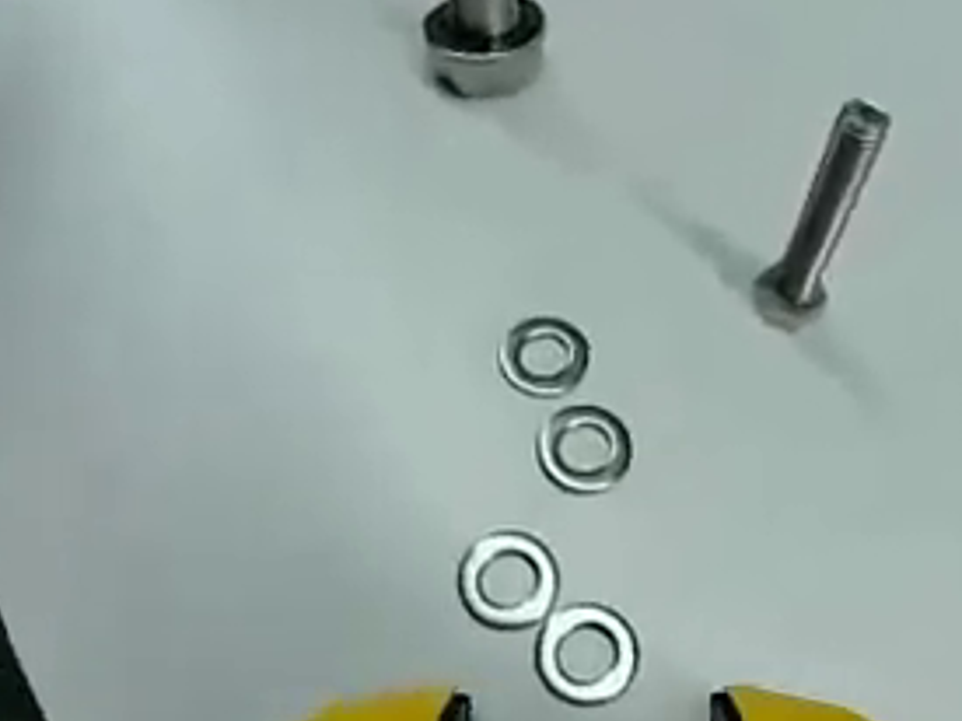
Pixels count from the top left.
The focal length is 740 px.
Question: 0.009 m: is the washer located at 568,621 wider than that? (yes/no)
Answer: yes

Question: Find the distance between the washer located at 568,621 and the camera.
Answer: 0.137 m from the camera.

